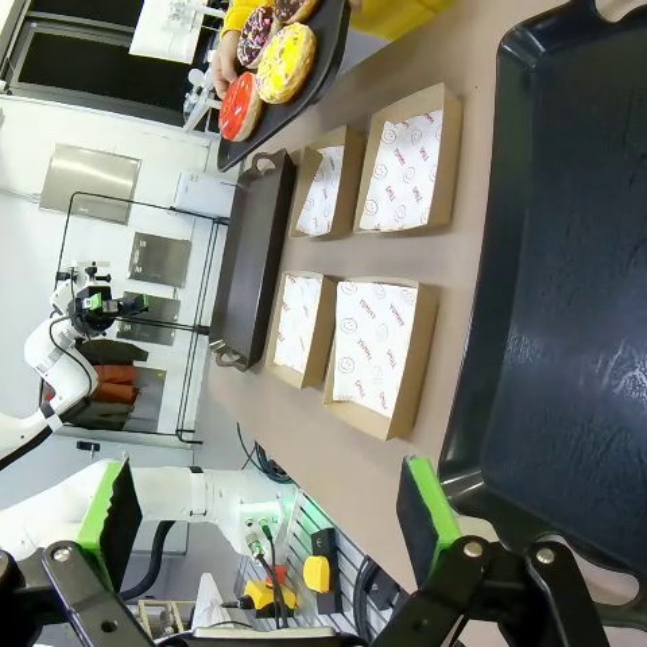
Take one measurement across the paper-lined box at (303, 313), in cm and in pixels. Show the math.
Physical span ≈ 15.1 cm
Edge pixels: (292, 385), (311, 272)
Span in the image = sqrt((311 - 292)^2 + (385 - 272)^2) = 115 px
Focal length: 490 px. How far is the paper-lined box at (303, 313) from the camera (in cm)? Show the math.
Distance = focal length * physical span / span in the image = 490 * 15.1 / 115 = 64.3 cm
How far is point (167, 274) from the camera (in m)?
4.257
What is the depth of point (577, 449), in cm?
25.8
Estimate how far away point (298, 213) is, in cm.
74.1
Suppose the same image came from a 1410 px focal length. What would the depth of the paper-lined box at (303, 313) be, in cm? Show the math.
Distance = focal length * physical span / span in the image = 1410 * 15.1 / 115 = 185.1 cm
